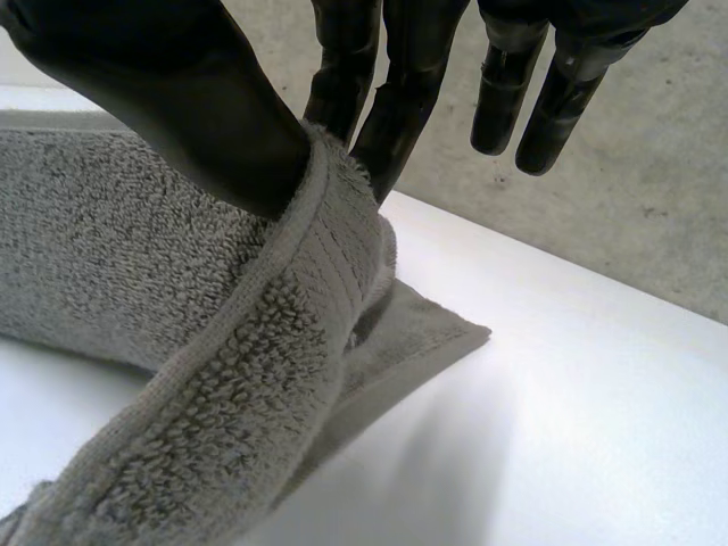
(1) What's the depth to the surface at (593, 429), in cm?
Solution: 34.6 centimetres
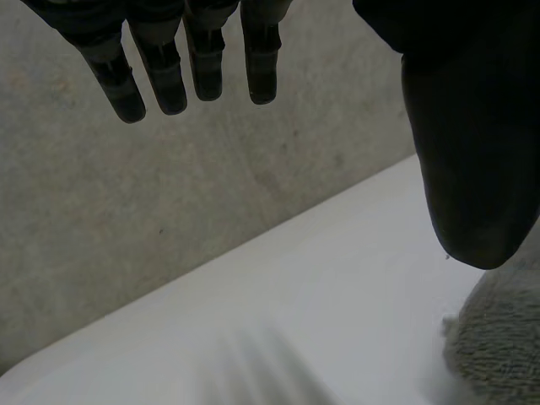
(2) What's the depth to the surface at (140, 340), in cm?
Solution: 48.2 centimetres
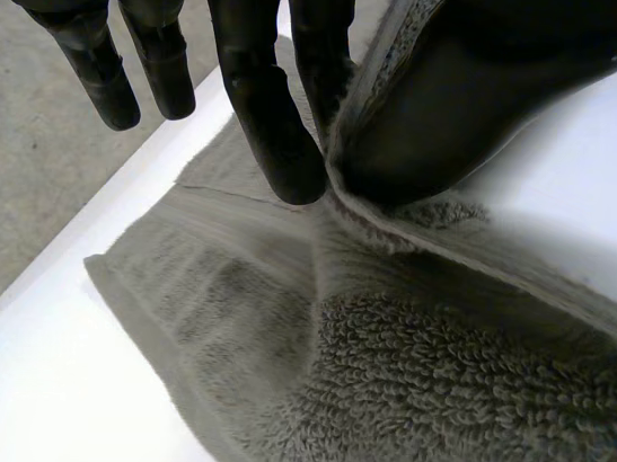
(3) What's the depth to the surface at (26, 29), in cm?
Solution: 57.5 centimetres
